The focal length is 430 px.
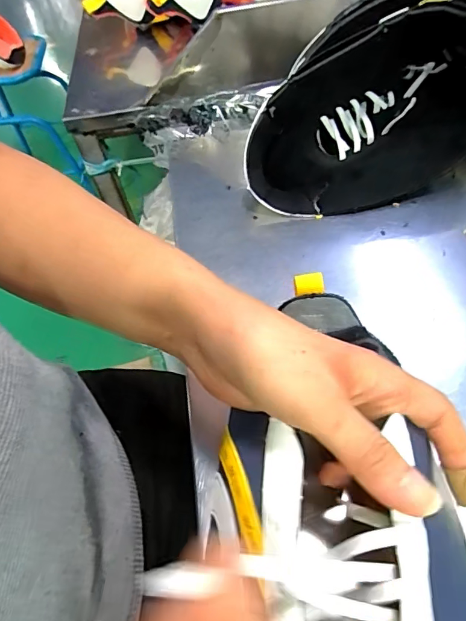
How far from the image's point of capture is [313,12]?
45.3cm

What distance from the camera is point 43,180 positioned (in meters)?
0.276

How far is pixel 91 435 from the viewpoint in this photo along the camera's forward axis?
13.96 inches

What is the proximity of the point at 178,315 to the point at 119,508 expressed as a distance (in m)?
0.190

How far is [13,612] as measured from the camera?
177 millimetres

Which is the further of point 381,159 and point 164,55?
point 164,55

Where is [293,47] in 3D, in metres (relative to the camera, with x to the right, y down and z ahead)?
(0.071, -0.312, 0.496)

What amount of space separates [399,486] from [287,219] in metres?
0.291

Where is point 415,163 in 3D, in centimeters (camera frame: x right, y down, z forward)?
(18.4, -14.8, 42.3)

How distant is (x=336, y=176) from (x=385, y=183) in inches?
1.92

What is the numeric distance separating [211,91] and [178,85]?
51mm

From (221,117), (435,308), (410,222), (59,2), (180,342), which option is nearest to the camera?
(180,342)

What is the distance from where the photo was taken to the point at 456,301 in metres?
0.344

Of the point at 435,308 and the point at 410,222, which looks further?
the point at 410,222

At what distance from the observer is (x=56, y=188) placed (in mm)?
274

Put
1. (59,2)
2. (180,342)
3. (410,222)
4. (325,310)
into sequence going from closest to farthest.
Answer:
(180,342)
(325,310)
(410,222)
(59,2)

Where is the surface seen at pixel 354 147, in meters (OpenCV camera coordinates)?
(0.127, -0.170, 0.439)

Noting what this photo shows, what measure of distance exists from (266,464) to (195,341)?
68mm

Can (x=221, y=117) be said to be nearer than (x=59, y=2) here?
Yes

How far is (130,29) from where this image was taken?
0.706 metres

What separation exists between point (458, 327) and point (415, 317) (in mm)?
33

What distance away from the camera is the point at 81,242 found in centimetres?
24.9

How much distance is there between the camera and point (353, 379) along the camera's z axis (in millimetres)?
192
